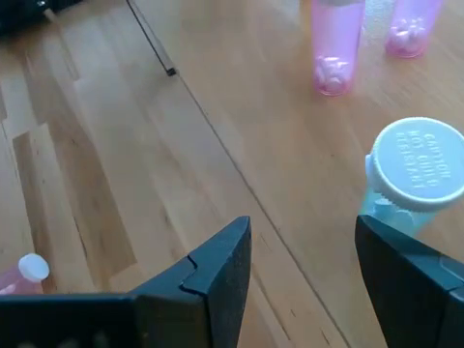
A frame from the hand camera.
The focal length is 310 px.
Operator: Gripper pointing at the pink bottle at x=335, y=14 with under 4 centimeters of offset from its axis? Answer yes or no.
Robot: No
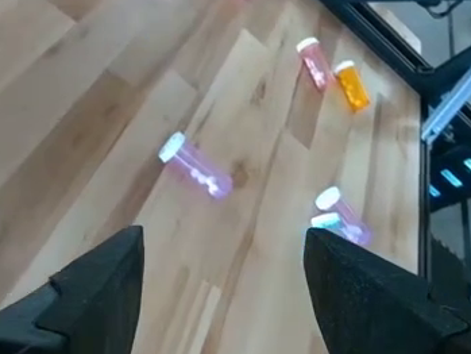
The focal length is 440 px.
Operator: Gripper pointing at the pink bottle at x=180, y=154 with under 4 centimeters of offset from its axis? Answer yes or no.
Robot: No
